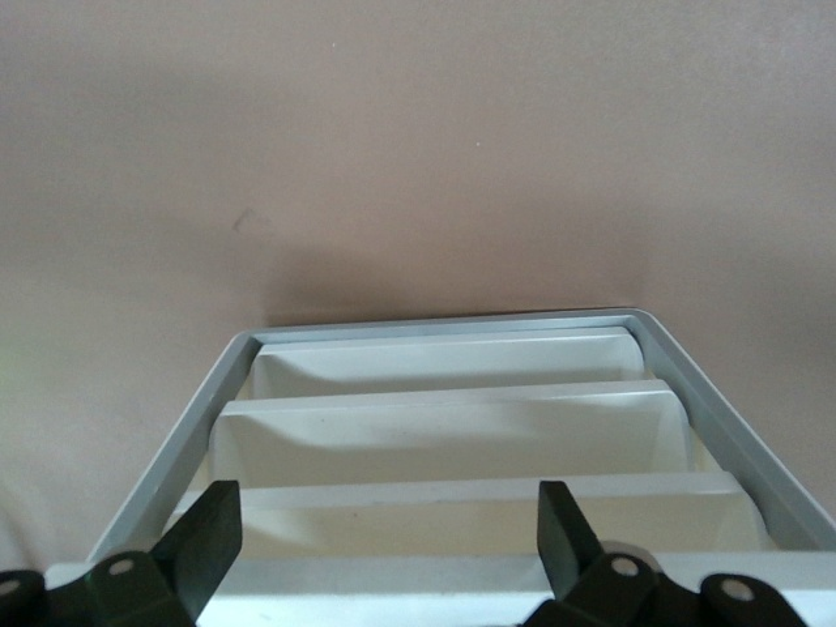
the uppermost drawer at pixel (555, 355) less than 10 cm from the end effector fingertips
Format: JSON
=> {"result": false}
